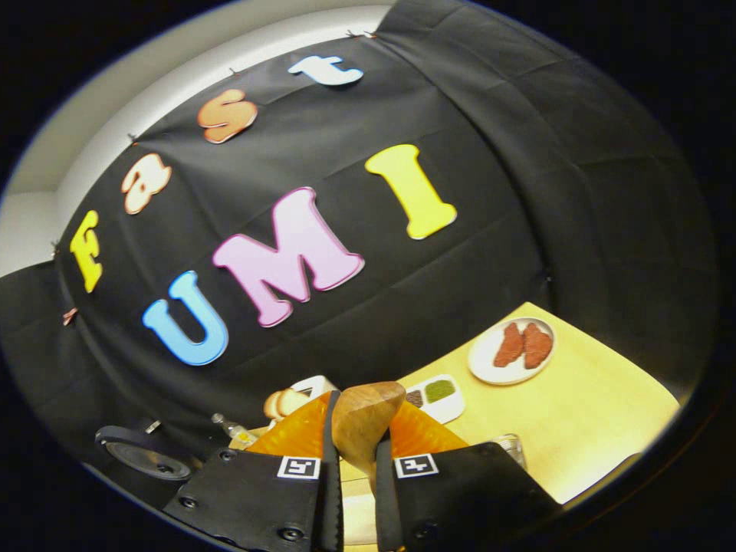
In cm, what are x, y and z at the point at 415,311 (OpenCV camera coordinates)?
(14.0, 11.8, 70.7)

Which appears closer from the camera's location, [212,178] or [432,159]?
[212,178]

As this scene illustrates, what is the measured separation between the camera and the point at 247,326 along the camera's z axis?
0.66 m

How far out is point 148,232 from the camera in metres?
0.57

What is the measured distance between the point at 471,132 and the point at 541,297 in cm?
75.1

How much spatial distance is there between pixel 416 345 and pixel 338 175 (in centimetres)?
61.8

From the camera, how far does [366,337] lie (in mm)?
693

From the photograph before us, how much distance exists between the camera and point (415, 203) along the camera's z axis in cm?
68.8

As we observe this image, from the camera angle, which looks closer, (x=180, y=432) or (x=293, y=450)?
(x=293, y=450)

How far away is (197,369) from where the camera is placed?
25.46 inches

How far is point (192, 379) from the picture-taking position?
0.64 metres

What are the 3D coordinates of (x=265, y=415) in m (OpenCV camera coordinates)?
(-0.371, 0.588, 0.711)

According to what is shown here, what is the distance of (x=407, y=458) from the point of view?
6.4cm

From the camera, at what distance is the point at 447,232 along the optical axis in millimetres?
708

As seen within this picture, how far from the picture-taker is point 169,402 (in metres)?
0.59

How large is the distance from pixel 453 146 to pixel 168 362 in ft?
4.36

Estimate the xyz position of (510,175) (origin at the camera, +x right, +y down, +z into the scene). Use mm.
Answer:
(509, -404, 689)

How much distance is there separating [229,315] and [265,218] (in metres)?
0.35

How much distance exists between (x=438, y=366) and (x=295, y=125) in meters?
0.92

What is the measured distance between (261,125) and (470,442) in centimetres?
108.3
